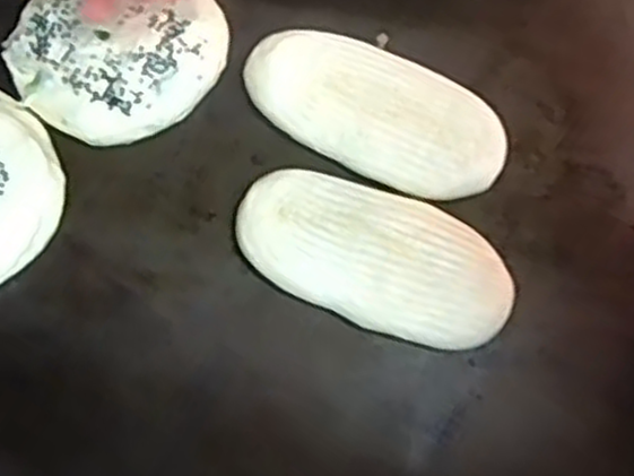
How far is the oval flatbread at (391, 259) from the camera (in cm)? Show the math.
Edges: (235, 214), (515, 299)
Physical size ≈ 15.4 cm
Apparent size = sqrt((515 - 235)^2 + (299 - 214)^2) = 293 px
Focal length ≈ 840 px
Distance from the camera = focal length * physical size / apparent size = 840 * 15.4 / 293 = 44.2 cm
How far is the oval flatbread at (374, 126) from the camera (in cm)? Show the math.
Edges: (250, 51), (499, 176)
Physical size ≈ 15.7 cm
Apparent size = sqrt((499 - 250)^2 + (176 - 51)^2) = 279 px
Distance from the camera = focal length * physical size / apparent size = 840 * 15.7 / 279 = 47.3 cm
